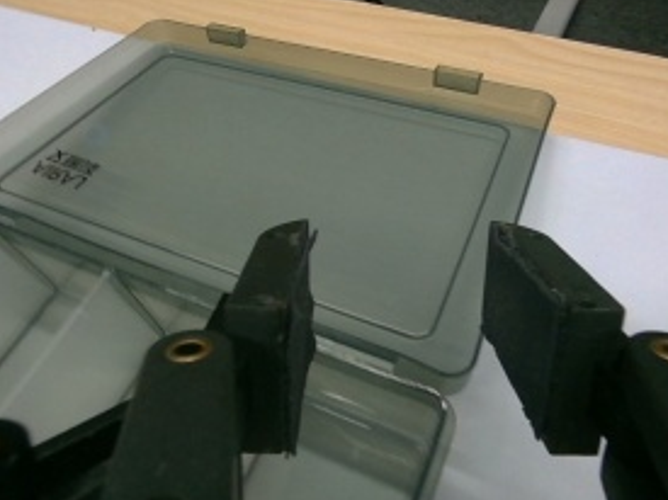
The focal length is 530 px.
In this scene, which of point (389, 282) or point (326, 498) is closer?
point (326, 498)

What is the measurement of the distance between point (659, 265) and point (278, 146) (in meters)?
0.153

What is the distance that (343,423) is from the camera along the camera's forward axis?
0.159m

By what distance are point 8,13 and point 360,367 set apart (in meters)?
0.319

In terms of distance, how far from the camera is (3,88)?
271 millimetres

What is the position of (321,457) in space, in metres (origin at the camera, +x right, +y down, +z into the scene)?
(-0.003, 0.060, 0.155)

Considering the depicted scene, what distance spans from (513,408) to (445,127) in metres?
0.120

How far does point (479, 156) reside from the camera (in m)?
0.211

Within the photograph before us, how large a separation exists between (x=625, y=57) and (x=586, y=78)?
0.028m

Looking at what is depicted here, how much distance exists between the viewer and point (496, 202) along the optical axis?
7.78 inches

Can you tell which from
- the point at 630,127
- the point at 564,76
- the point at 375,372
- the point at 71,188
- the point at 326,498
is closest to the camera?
the point at 375,372

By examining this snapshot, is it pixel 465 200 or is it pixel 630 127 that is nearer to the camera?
pixel 465 200

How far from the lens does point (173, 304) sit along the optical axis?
149mm

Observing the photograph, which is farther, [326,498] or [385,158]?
[385,158]

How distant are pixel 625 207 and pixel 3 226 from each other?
210 mm

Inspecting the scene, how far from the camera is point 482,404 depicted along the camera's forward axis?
0.519 feet

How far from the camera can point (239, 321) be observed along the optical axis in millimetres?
72

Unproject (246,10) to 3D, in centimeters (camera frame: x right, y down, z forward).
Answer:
(-5.4, -15.0, 32.6)

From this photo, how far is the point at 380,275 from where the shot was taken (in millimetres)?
186

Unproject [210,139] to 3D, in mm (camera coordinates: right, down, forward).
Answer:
(-55, -49, 234)

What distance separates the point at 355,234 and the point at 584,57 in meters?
0.174

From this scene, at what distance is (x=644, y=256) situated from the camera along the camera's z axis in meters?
0.178

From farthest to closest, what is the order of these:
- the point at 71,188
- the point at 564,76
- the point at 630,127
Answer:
the point at 564,76 → the point at 630,127 → the point at 71,188
